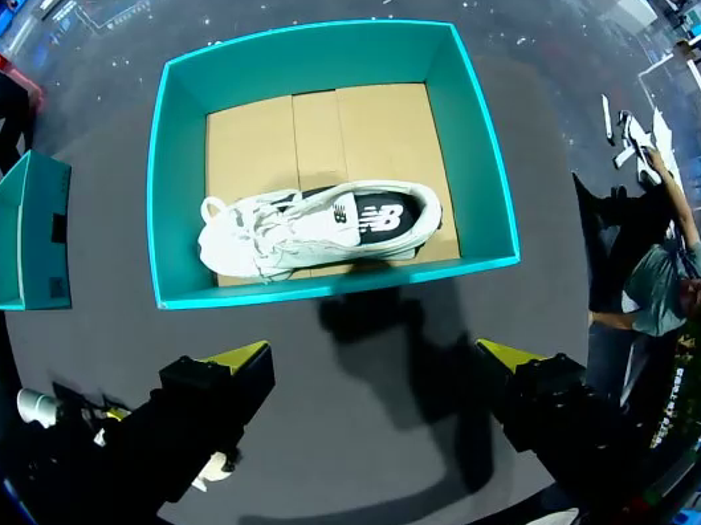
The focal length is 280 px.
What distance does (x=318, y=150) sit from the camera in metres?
0.372

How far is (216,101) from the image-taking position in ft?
1.112

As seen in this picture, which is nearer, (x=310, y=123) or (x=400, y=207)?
(x=400, y=207)

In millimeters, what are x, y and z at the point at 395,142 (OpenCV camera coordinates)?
(63, -172, 375)

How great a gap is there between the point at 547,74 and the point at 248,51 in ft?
2.156

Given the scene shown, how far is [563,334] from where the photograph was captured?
0.388 meters

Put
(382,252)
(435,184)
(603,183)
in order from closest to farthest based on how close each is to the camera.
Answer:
(382,252)
(435,184)
(603,183)

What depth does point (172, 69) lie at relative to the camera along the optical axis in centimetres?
24.0

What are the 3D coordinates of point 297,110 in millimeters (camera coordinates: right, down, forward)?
(-83, -223, 369)

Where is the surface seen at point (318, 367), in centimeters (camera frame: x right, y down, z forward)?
(-4.6, 14.9, 37.7)

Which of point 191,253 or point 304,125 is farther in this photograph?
point 304,125

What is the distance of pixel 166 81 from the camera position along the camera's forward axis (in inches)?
9.20

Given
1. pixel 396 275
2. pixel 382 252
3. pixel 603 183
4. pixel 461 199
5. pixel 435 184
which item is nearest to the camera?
pixel 396 275

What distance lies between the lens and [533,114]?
1.268ft

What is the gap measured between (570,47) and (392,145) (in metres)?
0.713

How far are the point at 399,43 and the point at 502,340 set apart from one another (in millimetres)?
457

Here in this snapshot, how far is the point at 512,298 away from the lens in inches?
15.13

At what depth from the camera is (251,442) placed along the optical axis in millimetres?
374

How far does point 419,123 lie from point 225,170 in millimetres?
295

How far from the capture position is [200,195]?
1.154ft

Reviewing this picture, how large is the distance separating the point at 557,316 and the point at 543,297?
5.2 centimetres

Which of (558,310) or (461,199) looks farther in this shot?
(558,310)

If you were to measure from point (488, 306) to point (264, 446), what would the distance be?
42.1cm
